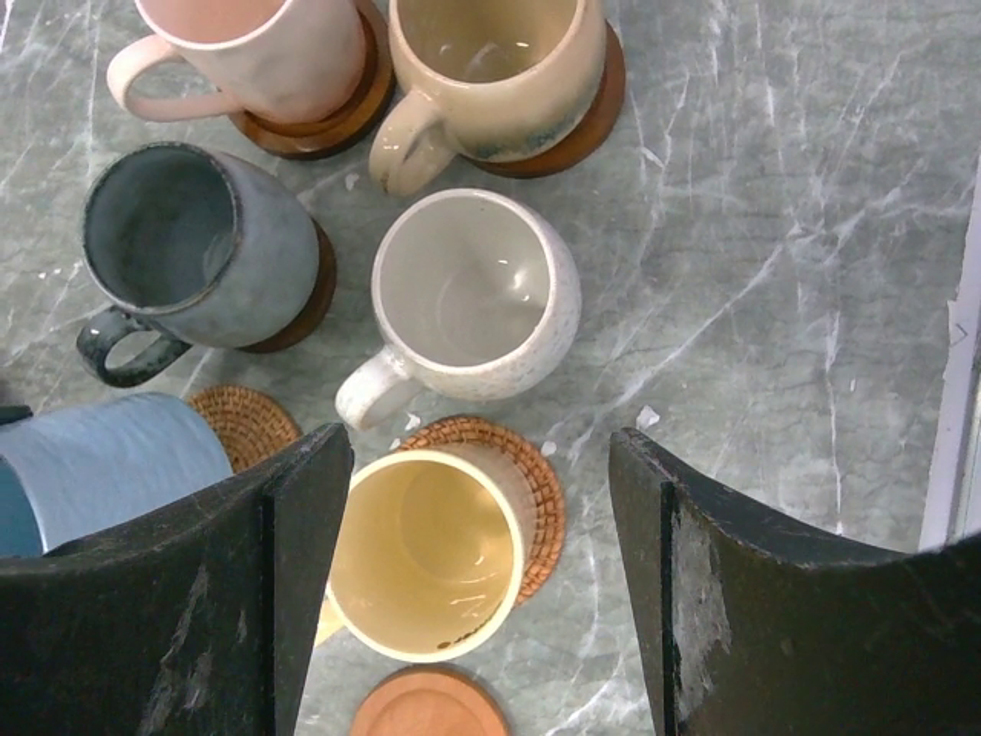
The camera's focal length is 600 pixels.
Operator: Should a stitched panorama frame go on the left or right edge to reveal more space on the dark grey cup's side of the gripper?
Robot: left
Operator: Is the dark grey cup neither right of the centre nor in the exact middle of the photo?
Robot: yes
